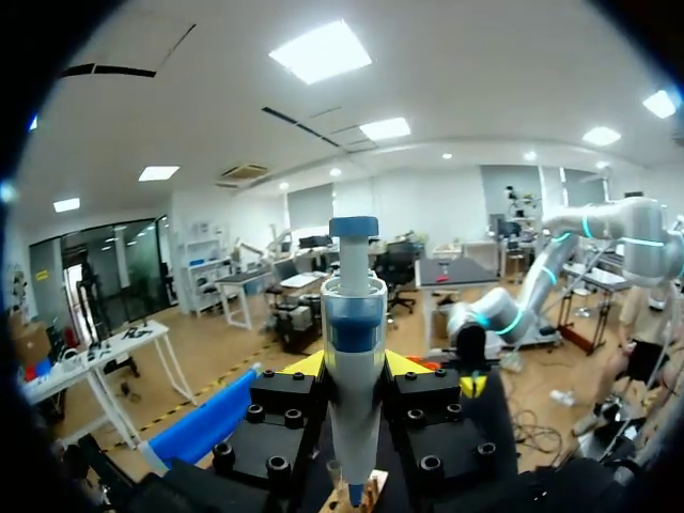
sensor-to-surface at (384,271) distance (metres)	3.41
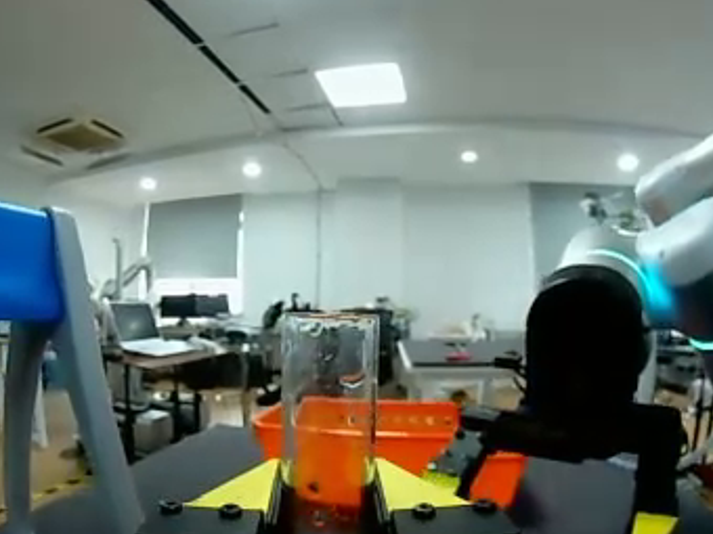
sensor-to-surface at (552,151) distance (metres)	4.14
